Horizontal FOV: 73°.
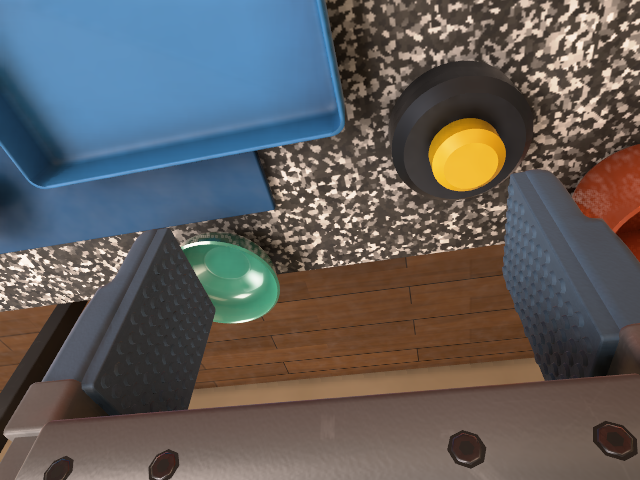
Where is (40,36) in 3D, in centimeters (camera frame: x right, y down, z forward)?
(-16.8, -12.3, 26.2)

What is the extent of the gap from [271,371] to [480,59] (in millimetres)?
1746

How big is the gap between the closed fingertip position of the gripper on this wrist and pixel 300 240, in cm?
24.8

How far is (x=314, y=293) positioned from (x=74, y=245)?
116.8 cm

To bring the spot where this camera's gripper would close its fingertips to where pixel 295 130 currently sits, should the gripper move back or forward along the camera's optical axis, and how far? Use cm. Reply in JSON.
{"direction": "forward", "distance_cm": 14.7}

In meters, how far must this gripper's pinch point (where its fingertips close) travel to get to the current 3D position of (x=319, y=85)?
0.177

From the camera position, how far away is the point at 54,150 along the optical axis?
313 millimetres

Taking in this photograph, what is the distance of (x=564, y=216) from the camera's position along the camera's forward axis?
0.094m

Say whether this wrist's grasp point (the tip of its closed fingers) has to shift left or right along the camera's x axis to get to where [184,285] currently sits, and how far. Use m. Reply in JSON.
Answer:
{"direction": "left", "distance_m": 0.047}

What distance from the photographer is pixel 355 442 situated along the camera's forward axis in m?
0.061

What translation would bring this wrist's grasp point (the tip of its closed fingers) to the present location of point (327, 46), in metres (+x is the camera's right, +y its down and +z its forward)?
(-0.002, -0.107, 0.102)

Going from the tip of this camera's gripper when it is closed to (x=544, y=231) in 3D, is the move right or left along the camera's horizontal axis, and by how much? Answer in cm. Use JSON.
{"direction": "right", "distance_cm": 4.2}

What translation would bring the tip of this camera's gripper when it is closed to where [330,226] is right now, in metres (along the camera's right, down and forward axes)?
(0.003, -0.015, 0.236)

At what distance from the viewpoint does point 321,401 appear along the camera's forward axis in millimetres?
67

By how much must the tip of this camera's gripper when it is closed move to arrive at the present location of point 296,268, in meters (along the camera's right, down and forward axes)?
(-0.028, 0.023, 0.269)

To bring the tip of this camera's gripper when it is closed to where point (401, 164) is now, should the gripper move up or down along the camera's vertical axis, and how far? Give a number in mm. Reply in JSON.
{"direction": "up", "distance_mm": 54}

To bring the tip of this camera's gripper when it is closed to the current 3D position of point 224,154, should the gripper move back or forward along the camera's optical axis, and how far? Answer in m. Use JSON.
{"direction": "forward", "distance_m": 0.146}

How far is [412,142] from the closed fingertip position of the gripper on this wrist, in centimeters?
16.8

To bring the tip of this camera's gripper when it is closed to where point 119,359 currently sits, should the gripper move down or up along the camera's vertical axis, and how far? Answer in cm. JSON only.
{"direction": "down", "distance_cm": 2.3}

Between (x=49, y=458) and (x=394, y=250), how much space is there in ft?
1.090
